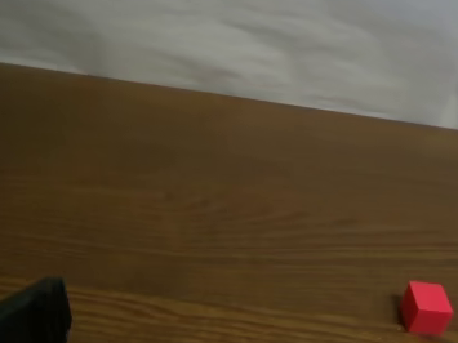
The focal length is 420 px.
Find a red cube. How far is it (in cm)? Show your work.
Pixel: (426, 306)
Edge pixels: (401, 305), (451, 312)
Span in the image = √((451 − 401)² + (312 − 305)²) = 50 px
True span ≈ 3.5 cm
Distance from the camera = focal length × true span / span in the image = 420 × 3.5 / 50 = 29.4 cm
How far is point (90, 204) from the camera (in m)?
0.388
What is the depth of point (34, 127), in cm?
49.3
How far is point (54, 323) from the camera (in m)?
0.094
